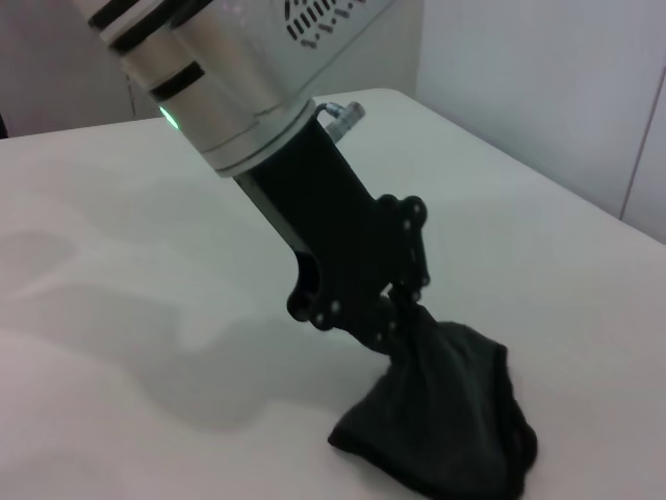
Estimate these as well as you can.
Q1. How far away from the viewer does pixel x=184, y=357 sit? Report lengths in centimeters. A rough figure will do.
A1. 41 centimeters

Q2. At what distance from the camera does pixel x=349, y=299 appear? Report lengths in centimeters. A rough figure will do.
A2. 32 centimeters

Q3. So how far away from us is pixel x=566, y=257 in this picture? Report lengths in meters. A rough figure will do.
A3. 0.53 meters

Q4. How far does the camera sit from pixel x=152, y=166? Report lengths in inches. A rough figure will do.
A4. 26 inches

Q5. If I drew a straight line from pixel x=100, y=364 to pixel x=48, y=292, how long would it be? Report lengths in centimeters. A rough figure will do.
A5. 10 centimeters

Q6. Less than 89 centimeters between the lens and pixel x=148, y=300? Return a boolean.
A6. true

